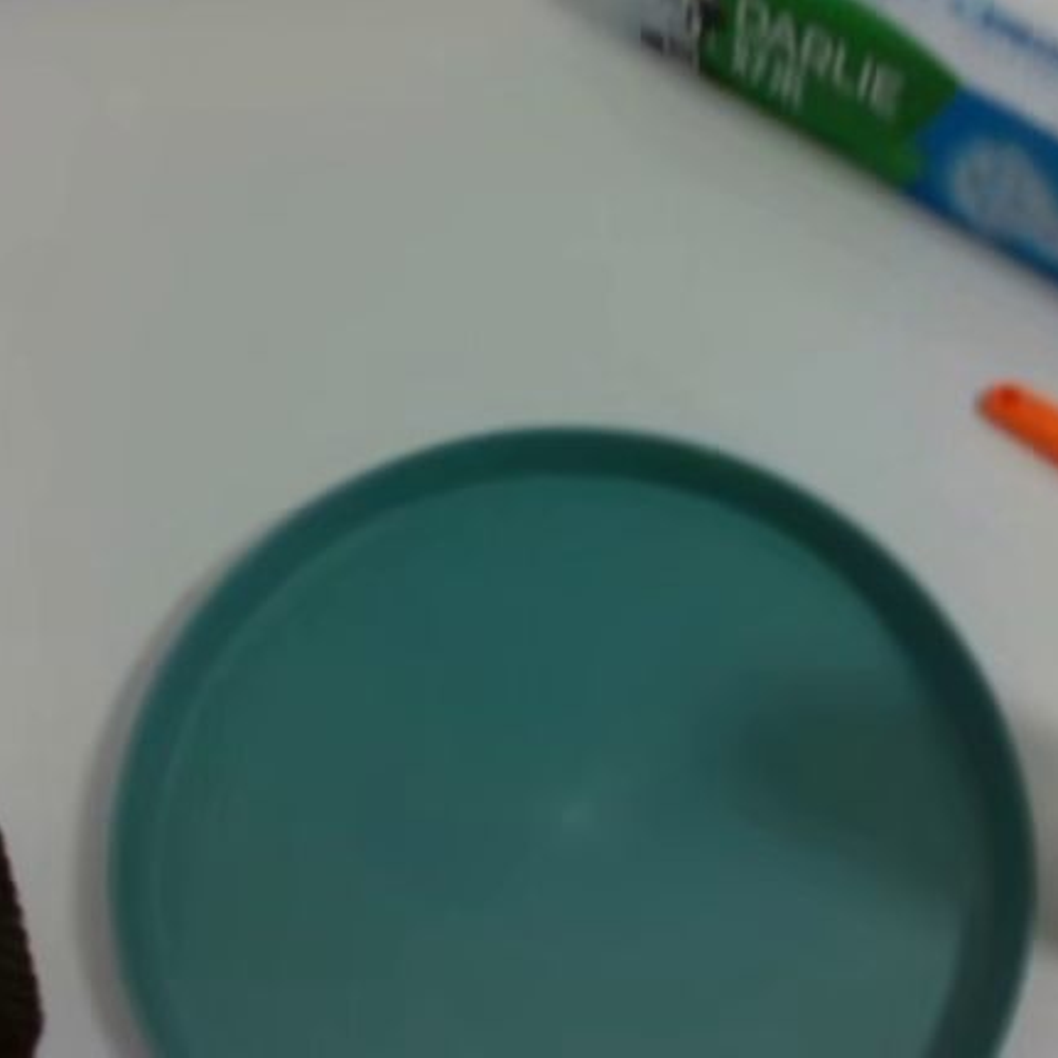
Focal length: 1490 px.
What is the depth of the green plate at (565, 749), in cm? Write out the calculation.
True size ≈ 22.4 cm
Edges: (131, 743), (1010, 743)
Size in pixels = 1010 - 131 = 879 px
Distance = focal length × true size / size in pixels = 1490 × 22.4 / 879 = 38.0 cm
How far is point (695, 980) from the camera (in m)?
0.355
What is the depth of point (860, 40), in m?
0.496
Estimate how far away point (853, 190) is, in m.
0.525
